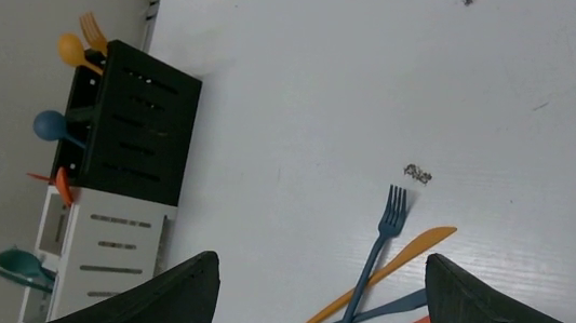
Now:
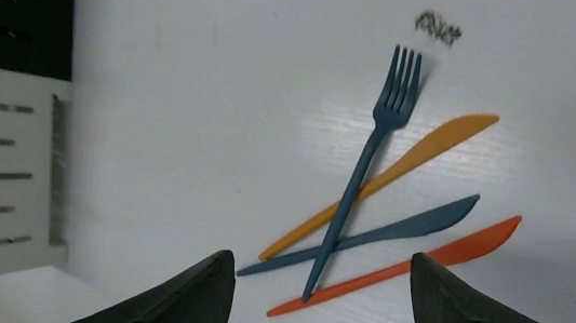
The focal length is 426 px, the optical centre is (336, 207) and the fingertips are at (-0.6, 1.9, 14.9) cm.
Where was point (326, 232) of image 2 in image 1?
[346, 310]
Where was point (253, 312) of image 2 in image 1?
out of view
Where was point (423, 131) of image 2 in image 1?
[410, 238]
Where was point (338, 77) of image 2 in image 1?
[357, 204]
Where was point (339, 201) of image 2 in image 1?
[355, 287]
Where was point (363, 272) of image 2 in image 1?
out of view
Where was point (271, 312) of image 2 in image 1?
out of view
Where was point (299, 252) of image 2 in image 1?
out of view
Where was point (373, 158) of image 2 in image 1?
[378, 256]
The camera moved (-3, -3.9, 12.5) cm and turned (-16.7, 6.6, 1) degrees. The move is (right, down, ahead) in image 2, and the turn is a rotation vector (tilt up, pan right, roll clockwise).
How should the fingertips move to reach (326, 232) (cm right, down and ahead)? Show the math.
Same point in image 1: (346, 310)
Lens distortion: small
Corrected for the turn = (346, 310) rotated by (16.7, -6.6, -1) degrees = (298, 184)
Parallax in y = 184 − 232 = -48 px
Pixels from centre = 184 − 207 = -23 px
Depth = (focal length × move down − pixels from centre × move ahead) ÷ parallax = (426 × (-3.9) − (-23) × 12.5) ÷ (-48) = (-1661.4 − (-287.5)) ÷ (-48) = -1373.9 ÷ (-48) = 28.6 cm
Right of the camera = (x − centre x) × depth ÷ focal length = (326 − 336) × 28.6 ÷ 426 = -0.7 cm
Down from the camera = (y − centre y) × depth ÷ focal length = (232 − 207) × 28.6 ÷ 426 = 1.7 cm
Offset = (right, down, depth) − fingertips = (-0.7, 1.7, 28.6) − (-0.6, 1.9, 14.9) = (-0.1, -0.2, 13.7) cm
Would closing now pinch that exact spot? no
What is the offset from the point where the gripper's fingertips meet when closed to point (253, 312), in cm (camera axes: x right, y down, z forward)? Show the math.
Same point in image 1: out of view, so can't triangulate
Depth by eye ≈ 32.7 cm
Right of the camera = (x − centre x) × depth ÷ focal length = (253 − 336) × 32.7 ÷ 426 = -6.4 cm
Down from the camera = (y − centre y) × depth ÷ focal length = (312 − 207) × 32.7 ÷ 426 = 8.1 cm
Offset = (right, down, depth) − fingertips = (-6.4, 8.1, 32.7) − (-0.6, 1.9, 14.9) = (-5.8, 6.2, 17.8) cm
Would closing now pinch that exact spot? no
